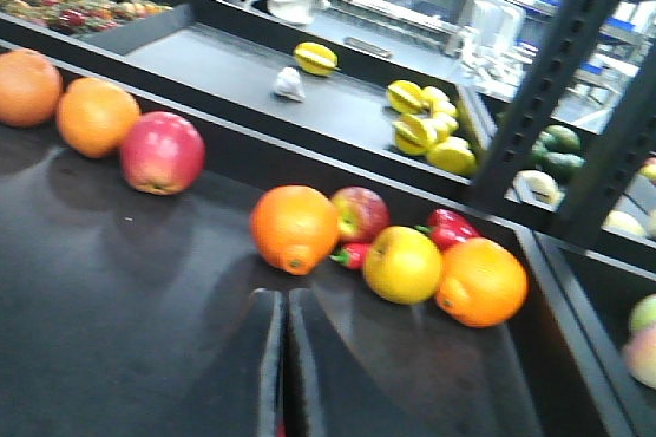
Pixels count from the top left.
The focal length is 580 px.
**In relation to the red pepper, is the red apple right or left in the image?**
left

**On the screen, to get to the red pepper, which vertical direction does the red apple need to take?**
down

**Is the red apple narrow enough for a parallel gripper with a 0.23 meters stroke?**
Yep

